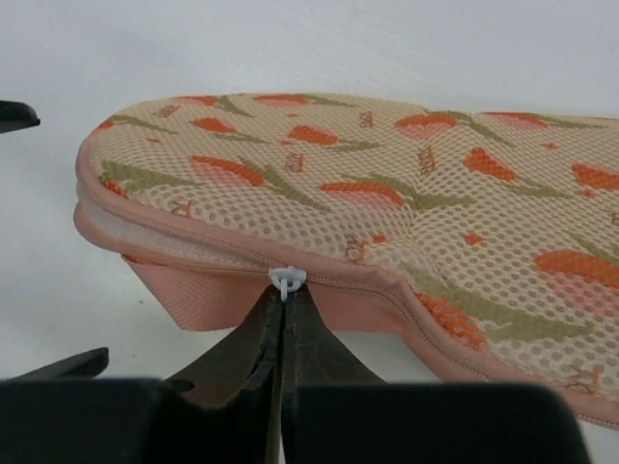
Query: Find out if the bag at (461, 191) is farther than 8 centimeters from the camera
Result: Yes
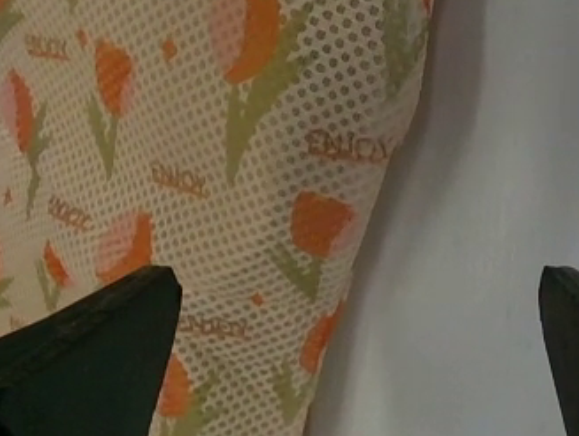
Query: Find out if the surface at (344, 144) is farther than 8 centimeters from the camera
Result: Yes
